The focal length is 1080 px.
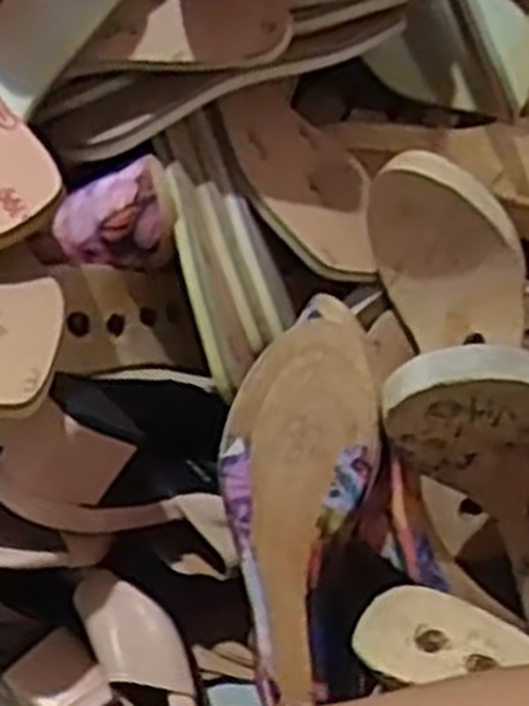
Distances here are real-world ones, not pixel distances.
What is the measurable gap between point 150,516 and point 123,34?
254 millimetres

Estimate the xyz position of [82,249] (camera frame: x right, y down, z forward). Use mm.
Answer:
(-101, -55, 613)

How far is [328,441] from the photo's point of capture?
1.801 ft

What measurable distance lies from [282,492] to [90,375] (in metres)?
0.14

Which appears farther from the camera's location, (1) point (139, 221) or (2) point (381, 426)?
(1) point (139, 221)

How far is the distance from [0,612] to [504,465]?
0.31 meters

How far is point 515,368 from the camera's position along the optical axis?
1.712 feet

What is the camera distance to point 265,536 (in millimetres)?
540

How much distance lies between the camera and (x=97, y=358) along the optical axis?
2.013ft

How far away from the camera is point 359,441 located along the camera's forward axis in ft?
1.80

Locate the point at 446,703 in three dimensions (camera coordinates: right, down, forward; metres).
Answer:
(0.071, 0.137, 0.406)

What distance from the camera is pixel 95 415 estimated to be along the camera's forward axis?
53.0 cm

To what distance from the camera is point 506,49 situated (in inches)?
28.80

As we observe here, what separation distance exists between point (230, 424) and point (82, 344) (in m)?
0.11

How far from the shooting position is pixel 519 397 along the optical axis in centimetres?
54.0

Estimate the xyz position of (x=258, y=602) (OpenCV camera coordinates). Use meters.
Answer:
(-0.003, 0.129, 0.543)

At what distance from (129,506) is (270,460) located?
87 millimetres

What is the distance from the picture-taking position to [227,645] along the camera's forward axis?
63.5 cm

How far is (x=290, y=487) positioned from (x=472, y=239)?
0.18 meters
